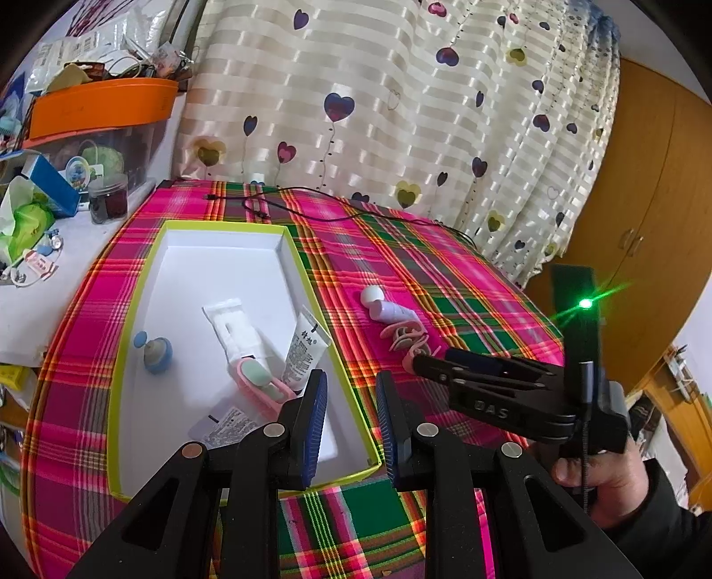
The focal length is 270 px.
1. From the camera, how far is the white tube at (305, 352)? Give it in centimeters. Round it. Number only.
16
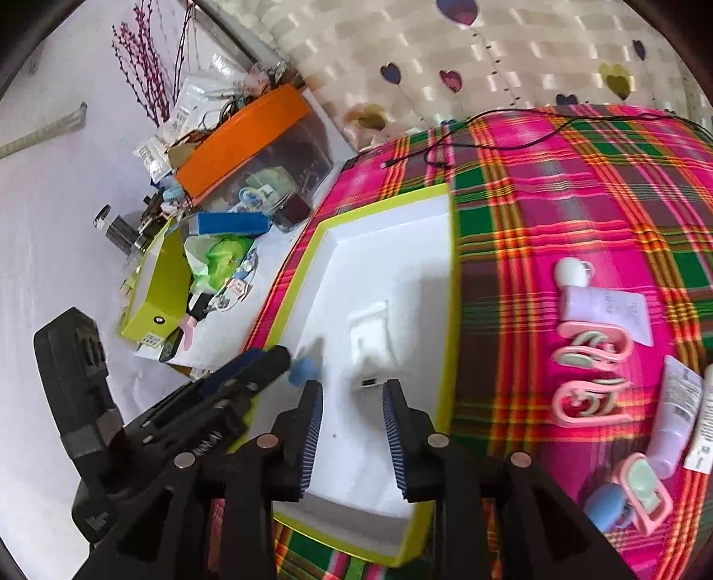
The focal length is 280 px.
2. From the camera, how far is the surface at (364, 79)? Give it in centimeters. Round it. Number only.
38
